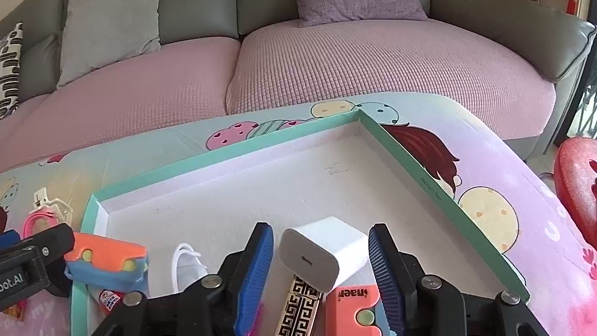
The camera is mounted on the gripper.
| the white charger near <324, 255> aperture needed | 41 millimeters |
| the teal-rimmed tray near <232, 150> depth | 244 millimeters |
